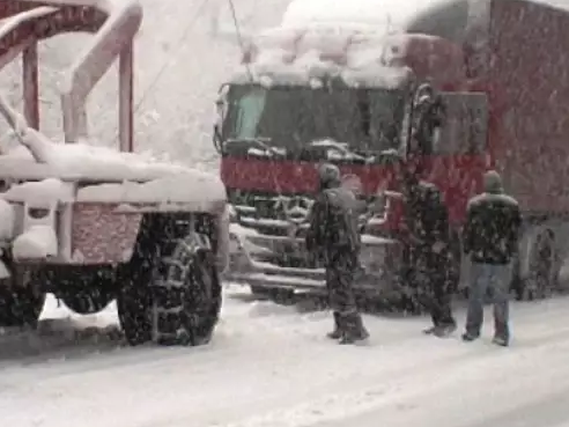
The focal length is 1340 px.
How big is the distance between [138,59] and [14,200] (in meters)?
38.4

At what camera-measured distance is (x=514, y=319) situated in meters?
16.3

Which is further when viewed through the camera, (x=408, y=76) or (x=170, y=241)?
(x=408, y=76)

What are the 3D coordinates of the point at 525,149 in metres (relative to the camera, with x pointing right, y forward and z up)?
(3.13, 17.81, 0.84)

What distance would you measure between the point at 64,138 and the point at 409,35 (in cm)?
555

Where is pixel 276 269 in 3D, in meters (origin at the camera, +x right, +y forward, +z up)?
(-0.09, 16.02, -0.66)

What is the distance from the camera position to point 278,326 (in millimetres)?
14349

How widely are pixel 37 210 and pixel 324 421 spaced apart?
3.16m

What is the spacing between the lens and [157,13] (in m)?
48.9

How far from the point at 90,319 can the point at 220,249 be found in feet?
6.84

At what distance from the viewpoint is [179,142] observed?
150 ft

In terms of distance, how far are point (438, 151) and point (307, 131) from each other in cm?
162

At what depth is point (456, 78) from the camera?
1674cm

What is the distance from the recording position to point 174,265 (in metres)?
12.0

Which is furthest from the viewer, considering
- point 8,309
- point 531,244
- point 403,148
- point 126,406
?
point 531,244

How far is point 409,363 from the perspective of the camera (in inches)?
470

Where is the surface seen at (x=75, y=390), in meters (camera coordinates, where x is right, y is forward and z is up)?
(-1.49, 9.53, -1.26)

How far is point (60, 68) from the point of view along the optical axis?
28789mm

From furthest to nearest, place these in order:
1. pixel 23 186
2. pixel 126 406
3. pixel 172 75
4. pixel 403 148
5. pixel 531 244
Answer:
1. pixel 172 75
2. pixel 531 244
3. pixel 403 148
4. pixel 23 186
5. pixel 126 406

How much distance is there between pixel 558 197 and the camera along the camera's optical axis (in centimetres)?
1897

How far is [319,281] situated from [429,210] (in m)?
1.65

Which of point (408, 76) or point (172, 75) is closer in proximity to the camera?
point (408, 76)

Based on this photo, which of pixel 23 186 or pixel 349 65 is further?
pixel 349 65
